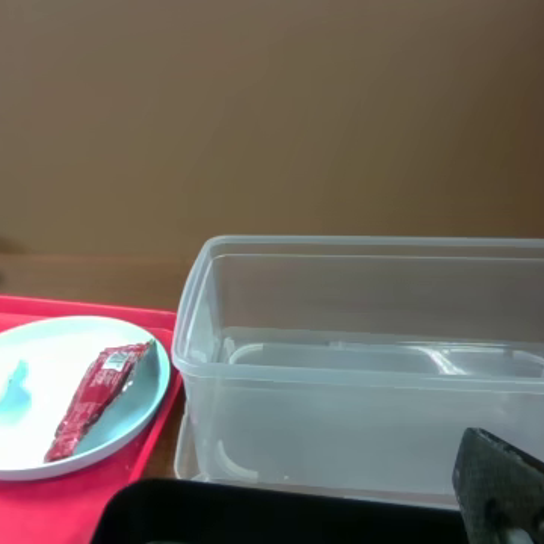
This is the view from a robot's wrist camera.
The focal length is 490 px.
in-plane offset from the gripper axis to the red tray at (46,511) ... left 11 centimetres; down 18 centimetres
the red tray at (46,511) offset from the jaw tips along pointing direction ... 13 centimetres
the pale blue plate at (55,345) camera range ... 44 centimetres
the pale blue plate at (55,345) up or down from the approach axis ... down
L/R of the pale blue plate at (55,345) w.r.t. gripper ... left
